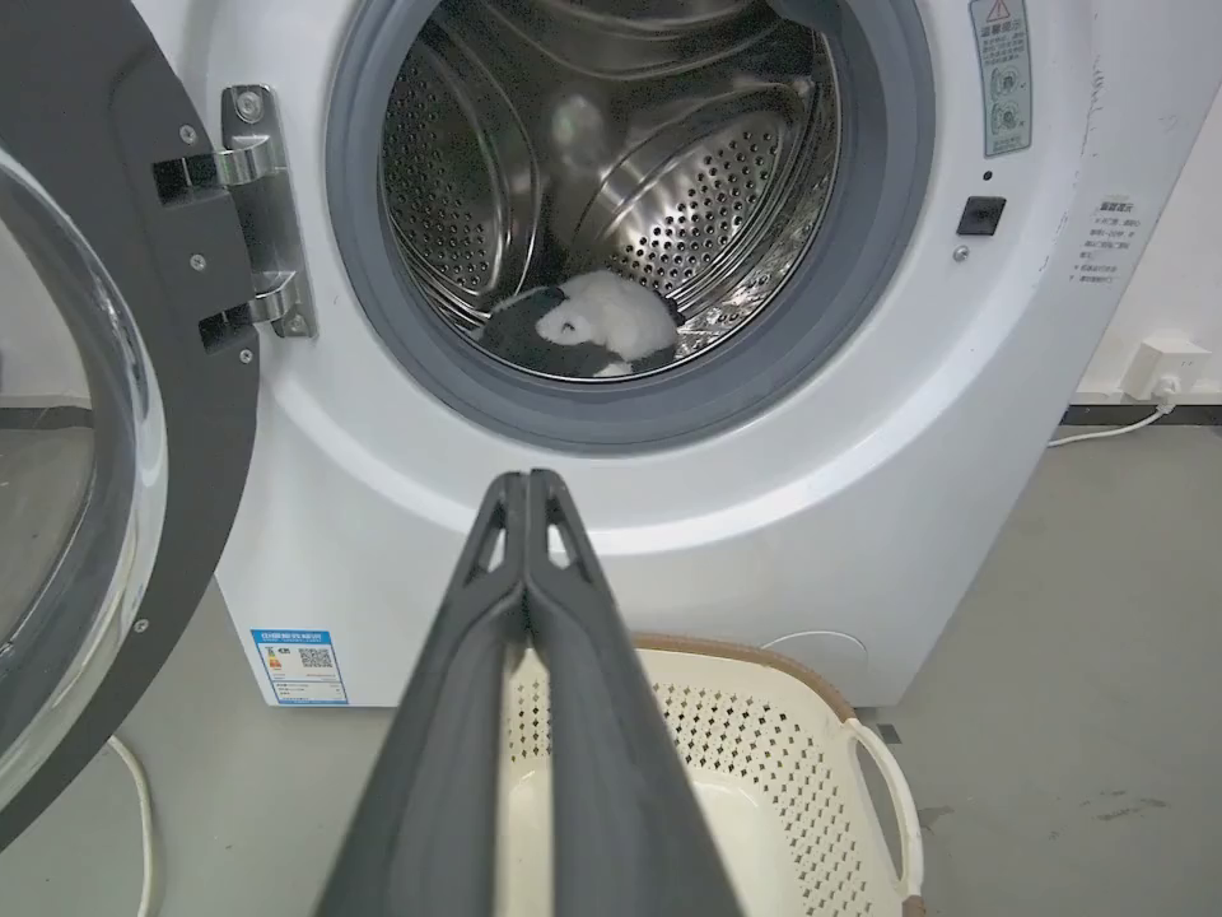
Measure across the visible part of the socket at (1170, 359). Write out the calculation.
True size ≈ 11.0 cm
Opposite edges: (1150, 400), (1182, 336)
Size in the image = sqrt((1182 - 1150)^2 + (400 - 336)^2) = 72 px
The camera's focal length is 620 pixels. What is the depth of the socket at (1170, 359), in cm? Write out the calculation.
Distance = focal length * true size / size in the image = 620 * 11.0 / 72 = 94.7 cm
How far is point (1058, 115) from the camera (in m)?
0.316
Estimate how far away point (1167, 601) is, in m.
0.714
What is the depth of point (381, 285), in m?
0.381
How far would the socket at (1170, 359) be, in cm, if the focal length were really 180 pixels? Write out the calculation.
Distance = focal length * true size / size in the image = 180 * 11.0 / 72 = 27.5 cm
